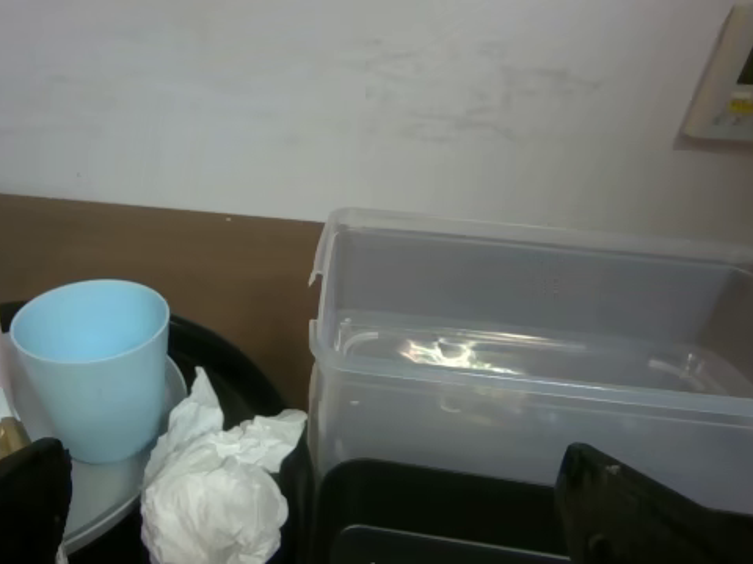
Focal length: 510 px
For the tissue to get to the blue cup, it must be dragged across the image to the left.
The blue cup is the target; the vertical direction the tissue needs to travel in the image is up.
